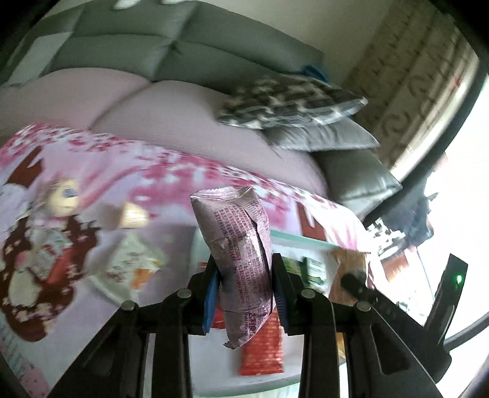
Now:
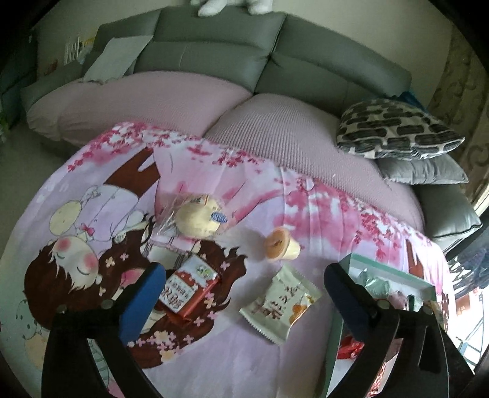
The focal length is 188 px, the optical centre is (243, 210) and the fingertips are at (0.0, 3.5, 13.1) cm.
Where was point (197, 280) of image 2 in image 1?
[55, 251]
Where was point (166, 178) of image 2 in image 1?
[47, 169]
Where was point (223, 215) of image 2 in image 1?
[73, 191]
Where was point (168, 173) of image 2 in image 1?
[49, 165]
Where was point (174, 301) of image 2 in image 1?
[42, 273]
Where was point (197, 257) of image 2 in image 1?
[58, 232]
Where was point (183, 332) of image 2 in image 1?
[56, 302]
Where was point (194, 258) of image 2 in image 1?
[54, 233]
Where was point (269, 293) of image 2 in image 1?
[112, 259]
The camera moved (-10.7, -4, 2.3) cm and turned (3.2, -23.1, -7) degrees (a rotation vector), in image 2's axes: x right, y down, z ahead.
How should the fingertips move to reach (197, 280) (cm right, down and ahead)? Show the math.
Match in image 1: (55, 251)
Lens distortion: significant, but it mostly cancels in the depth
Corrected for the turn = (55, 251) rotated by (-3.2, 23.1, 7) degrees = (163, 237)
Parallax in y = 237 - 280 = -43 px
Pixels from centre = 237 - 210 = 27 px
Depth = (focal length · move down - pixels from centre · move ahead) / parallax = (188 · (-4) - 27 · 2.3) / (-43) = (-752 - 62.1) / (-43) = -814.1 / (-43) = 18.9 cm
Right of the camera ≈ -5.0 cm
Down from the camera ≈ 7.5 cm
Offset = (right, down, depth) - fingertips = (-5.0, 7.5, 18.9) - (0.0, 3.5, 13.1) = (-5.0, 4.0, 5.8) cm
Is that point where the fingertips would close? no
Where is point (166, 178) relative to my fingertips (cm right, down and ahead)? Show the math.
Match in image 1: (47, 169)
Lens distortion: too large to triangulate
Estimated depth ≈ 27.7 cm
Right of the camera ≈ -12.3 cm
Down from the camera ≈ -5.2 cm
Offset = (right, down, depth) - fingertips = (-12.3, -5.2, 27.7) - (0.0, 3.5, 13.1) = (-12.3, -8.7, 14.6) cm
Is that point where the fingertips would close? no
